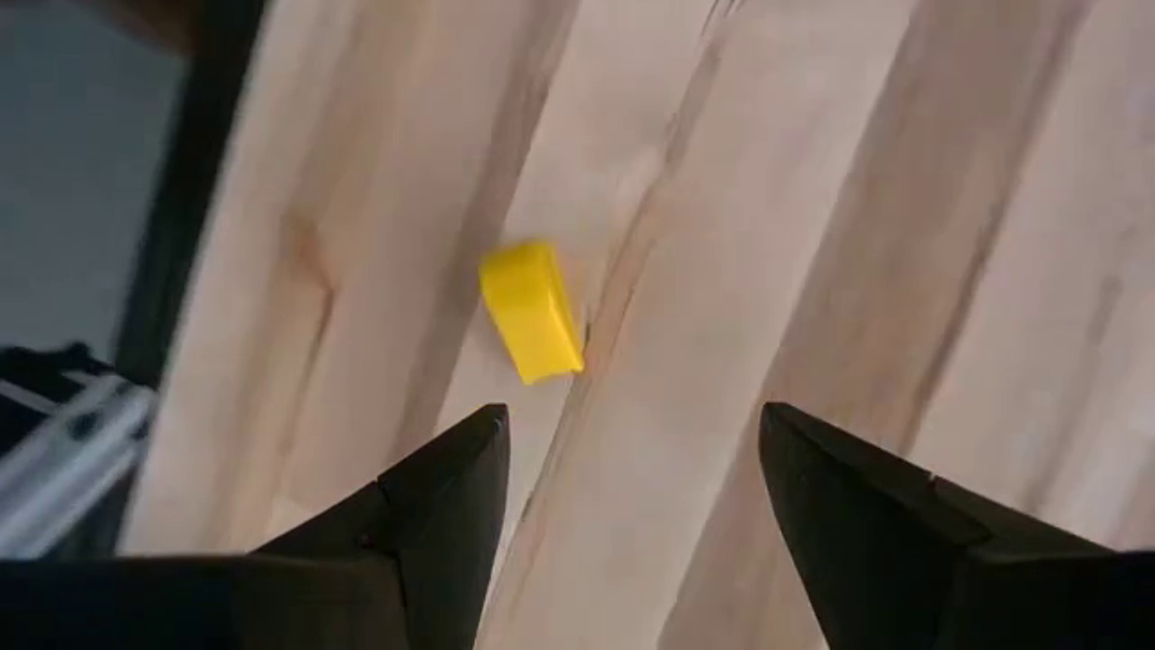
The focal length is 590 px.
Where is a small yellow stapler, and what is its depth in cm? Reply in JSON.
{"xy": [531, 313], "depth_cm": 16.1}
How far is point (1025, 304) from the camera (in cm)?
15.7
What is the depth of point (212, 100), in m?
0.189
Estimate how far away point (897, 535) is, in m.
0.068
